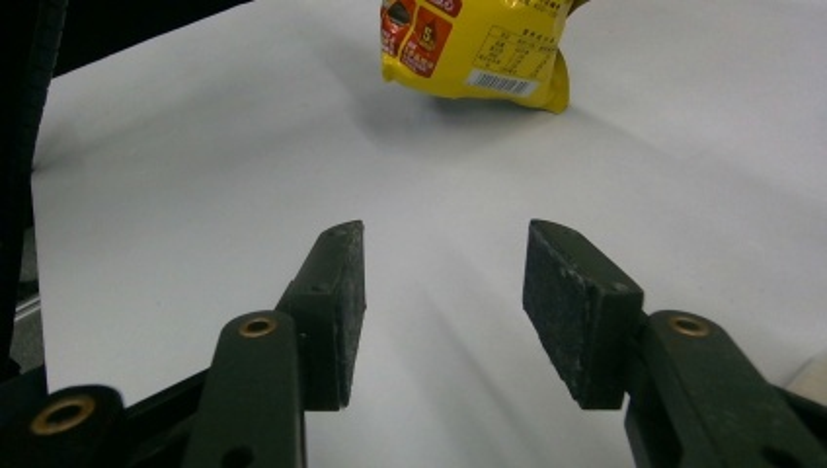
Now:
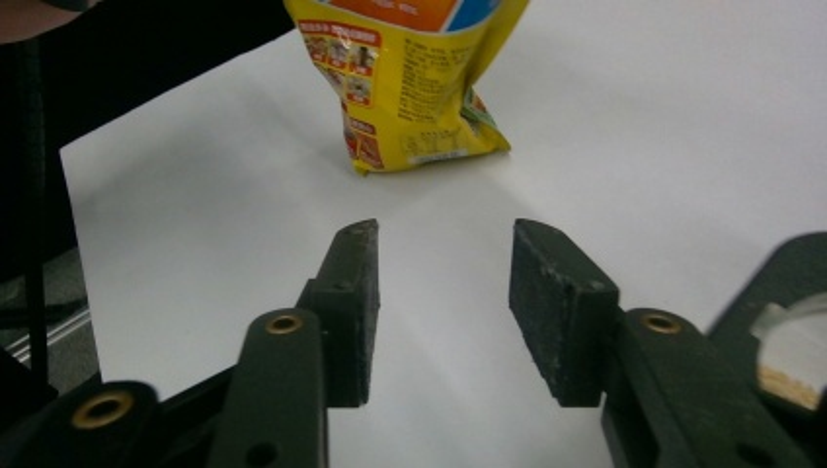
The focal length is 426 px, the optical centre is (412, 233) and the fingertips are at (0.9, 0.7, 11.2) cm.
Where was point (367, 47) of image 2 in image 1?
out of view
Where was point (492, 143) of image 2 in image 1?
[551, 94]
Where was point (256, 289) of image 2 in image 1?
[246, 269]
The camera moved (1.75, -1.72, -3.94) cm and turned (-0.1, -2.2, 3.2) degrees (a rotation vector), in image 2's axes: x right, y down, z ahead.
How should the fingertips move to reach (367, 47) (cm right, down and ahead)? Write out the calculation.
In image 1: out of view, so can't triangulate
Depth by eye ≈ 20.4 cm
Right of the camera = (x − centre x) × depth ÷ focal length = (367 − 412) × 20.4 ÷ 426 = -2.2 cm
Down from the camera = (y − centre y) × depth ÷ focal length = (47 − 233) × 20.4 ÷ 426 = -8.9 cm
From the fingertips = (right, down, depth) − fingertips = (-2.2, -8.9, 20.4) − (0.9, 0.7, 11.2) = (-3.1, -9.6, 9.2) cm
Would the fingertips close on that exact spot? no
